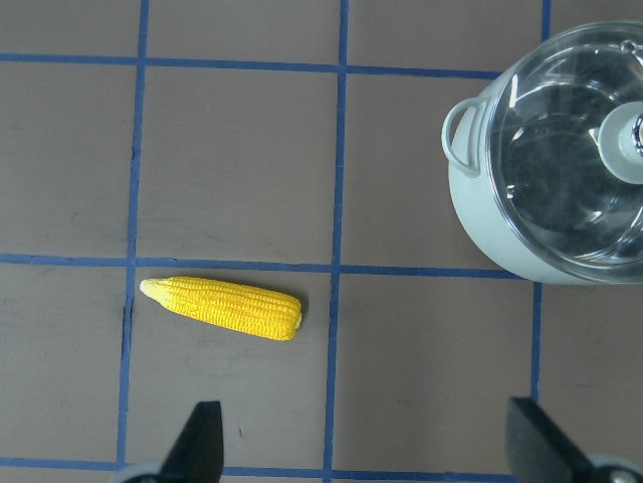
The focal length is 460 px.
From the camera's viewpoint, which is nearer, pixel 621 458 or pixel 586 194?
pixel 586 194

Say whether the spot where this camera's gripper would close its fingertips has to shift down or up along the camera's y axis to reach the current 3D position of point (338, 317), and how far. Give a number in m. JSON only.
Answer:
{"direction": "down", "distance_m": 0.032}

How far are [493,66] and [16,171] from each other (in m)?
0.583

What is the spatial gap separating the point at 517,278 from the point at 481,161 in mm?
187

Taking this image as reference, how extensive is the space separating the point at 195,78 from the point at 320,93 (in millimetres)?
151

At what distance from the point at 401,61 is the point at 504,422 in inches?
17.46

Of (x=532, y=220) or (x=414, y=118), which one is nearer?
(x=532, y=220)

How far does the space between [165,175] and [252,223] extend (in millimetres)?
118

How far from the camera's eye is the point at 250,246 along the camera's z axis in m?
0.549

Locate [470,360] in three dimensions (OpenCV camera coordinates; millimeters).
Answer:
(170, 141, 546)

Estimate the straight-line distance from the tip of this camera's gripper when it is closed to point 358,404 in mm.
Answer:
406

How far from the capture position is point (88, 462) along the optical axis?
53.7 centimetres

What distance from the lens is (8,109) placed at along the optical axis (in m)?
0.551

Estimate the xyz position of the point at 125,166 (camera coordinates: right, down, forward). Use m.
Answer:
(-0.238, -0.088, 0.551)

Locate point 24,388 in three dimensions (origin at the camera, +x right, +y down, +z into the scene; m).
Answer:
(-0.351, 0.173, 0.539)

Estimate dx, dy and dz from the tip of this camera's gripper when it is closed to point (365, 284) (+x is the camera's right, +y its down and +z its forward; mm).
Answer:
(34, -7, 388)

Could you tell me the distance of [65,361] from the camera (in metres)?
0.541

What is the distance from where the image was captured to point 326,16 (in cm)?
55.9

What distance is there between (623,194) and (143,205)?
0.538m

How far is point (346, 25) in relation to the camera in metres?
0.559

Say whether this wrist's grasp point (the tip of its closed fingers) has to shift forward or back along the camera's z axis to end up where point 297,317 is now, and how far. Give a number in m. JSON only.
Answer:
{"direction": "forward", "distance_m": 0.349}

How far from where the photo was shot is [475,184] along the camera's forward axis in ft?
1.468

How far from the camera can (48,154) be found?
21.64 inches

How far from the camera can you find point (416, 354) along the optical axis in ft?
1.790

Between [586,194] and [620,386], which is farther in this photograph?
[620,386]
